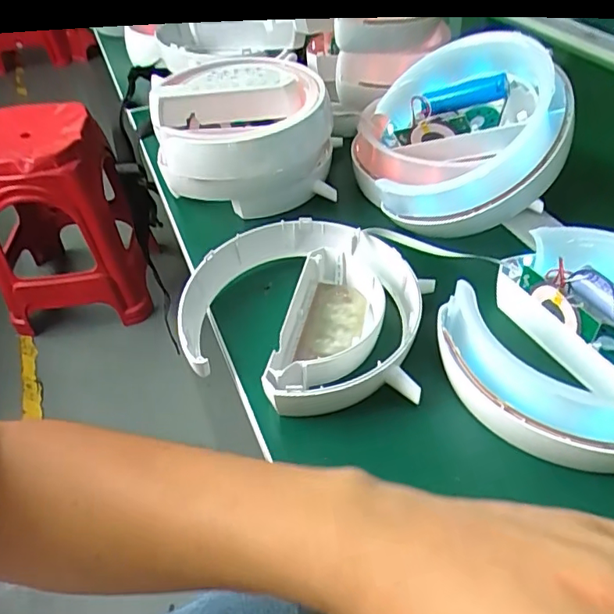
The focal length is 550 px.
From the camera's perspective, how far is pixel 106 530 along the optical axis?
0.250 meters

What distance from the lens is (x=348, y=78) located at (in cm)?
52.0

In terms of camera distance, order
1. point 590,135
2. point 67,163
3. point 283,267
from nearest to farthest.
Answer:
point 283,267, point 590,135, point 67,163

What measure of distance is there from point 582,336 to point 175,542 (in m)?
0.247

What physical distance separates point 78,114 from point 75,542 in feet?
4.540

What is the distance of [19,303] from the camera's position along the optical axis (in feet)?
4.396

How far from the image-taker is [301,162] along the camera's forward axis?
1.464ft

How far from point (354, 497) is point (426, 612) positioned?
5.2cm

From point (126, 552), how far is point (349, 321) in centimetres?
19.0

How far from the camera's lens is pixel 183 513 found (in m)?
0.235

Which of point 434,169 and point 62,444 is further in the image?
point 434,169

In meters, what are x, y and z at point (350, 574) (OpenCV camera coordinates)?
(0.015, 0.093, 0.191)

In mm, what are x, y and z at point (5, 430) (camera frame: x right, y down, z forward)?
(-160, 66, 292)

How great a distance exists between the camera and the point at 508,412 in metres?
0.288

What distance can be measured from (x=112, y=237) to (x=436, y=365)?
1.156 m

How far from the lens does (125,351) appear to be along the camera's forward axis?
4.609 ft

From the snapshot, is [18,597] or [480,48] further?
[18,597]

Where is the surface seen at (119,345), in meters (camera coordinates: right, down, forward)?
(-0.477, 0.098, 1.396)

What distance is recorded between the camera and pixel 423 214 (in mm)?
408

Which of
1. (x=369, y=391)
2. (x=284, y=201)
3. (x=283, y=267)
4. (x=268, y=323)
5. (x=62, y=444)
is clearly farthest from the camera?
(x=284, y=201)

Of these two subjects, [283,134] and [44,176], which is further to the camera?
[44,176]

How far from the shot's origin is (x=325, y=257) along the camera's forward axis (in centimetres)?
39.2

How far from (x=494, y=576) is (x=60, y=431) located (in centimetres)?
22.6
